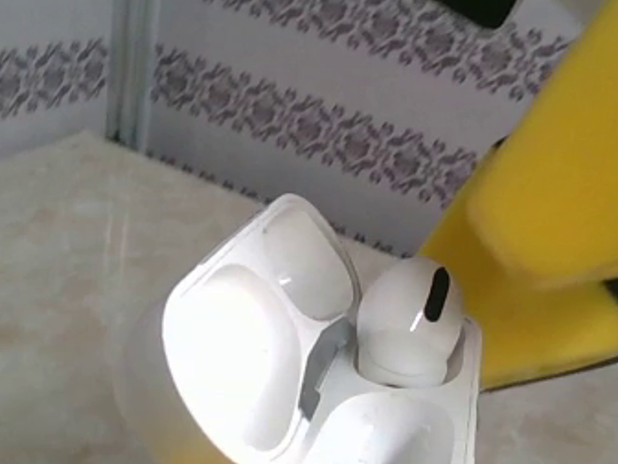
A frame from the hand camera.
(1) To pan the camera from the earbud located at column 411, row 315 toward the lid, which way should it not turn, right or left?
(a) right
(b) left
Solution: a
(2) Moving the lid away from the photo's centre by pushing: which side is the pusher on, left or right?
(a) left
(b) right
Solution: b
